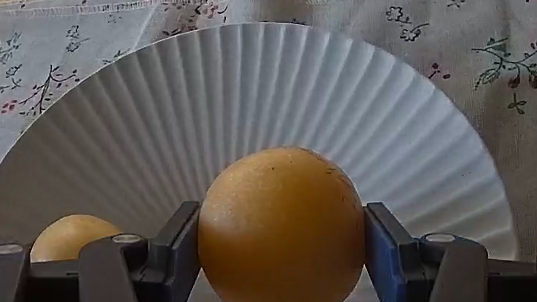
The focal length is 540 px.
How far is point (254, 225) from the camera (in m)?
0.102
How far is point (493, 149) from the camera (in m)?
0.160
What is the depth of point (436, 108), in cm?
14.2
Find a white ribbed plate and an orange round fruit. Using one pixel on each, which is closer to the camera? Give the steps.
White ribbed plate: at (143, 135), depth ≈ 17.4 cm
Orange round fruit: at (280, 217), depth ≈ 10.2 cm
Comparison: 10.2 < 17.4
Answer: orange round fruit
